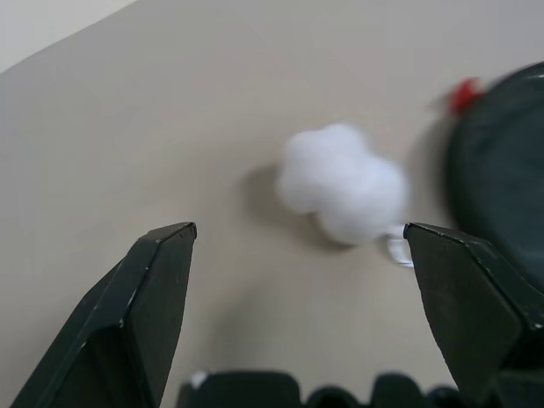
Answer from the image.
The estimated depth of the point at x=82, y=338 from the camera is 5.7 cm.
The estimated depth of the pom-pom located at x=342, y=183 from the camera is 15.4 cm.
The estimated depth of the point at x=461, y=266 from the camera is 7.5 cm.
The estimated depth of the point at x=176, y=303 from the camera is 8.2 cm.
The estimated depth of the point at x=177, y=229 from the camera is 8.9 cm.
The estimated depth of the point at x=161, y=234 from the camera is 8.3 cm.
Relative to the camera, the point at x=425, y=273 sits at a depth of 9.2 cm.
